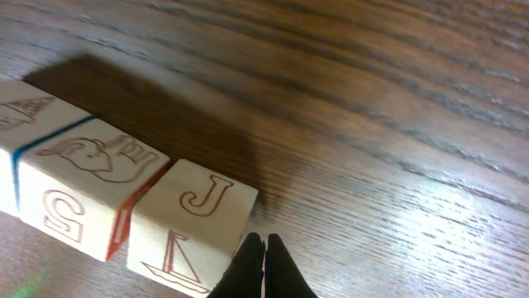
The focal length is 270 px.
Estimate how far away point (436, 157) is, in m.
0.08
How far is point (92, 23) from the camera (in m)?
0.08
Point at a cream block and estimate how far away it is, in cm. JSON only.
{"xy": [192, 212], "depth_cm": 7.9}
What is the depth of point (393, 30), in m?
0.07
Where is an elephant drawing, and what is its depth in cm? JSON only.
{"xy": [116, 160], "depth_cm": 8.4}
